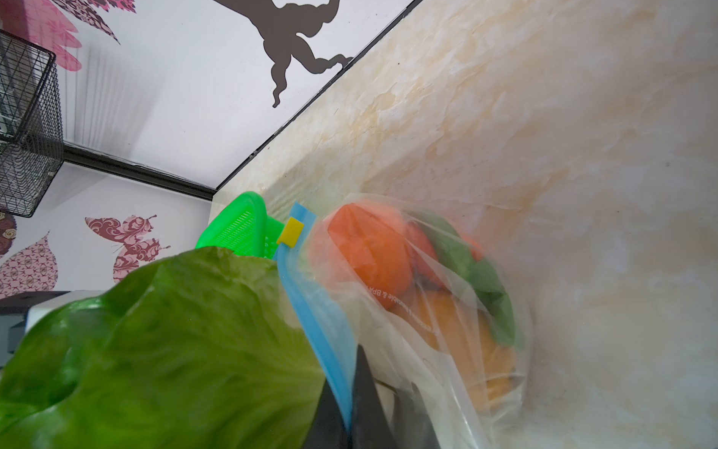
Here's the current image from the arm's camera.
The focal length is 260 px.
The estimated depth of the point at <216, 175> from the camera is 73.5 centimeters.
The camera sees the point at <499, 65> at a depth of 22.2 centimeters.
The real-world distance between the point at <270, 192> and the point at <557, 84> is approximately 43.7 centimeters.
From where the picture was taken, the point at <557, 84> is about 18.9 centimeters away.
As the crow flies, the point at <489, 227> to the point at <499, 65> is 13.5 centimeters.
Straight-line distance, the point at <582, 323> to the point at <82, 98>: 81.3 centimeters.
